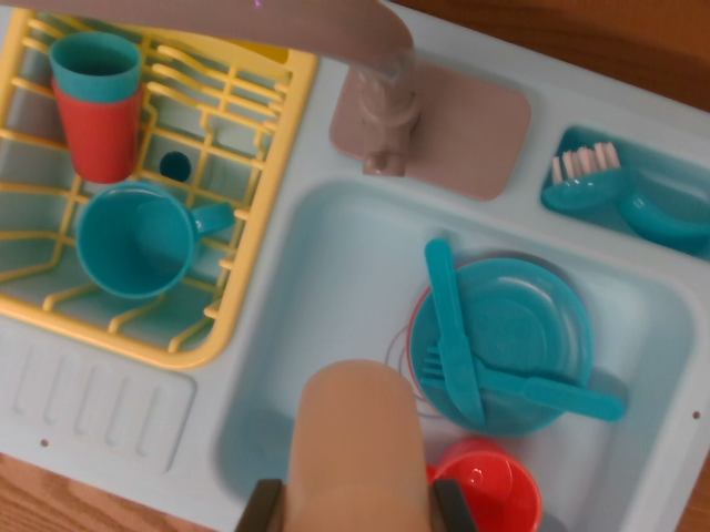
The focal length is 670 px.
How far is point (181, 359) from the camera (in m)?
0.331
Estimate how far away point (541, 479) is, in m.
0.393
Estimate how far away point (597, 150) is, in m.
0.307
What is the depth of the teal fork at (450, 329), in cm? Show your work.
Actual span ≈ 10.2 cm
Endpoints: (433, 241), (468, 419)
Span in pixels = √((468 − 433)² + (419 − 241)²) = 181 px
Distance from the camera = focal length × actual span / span in pixels = 670 × 10.2 / 181 = 37.8 cm
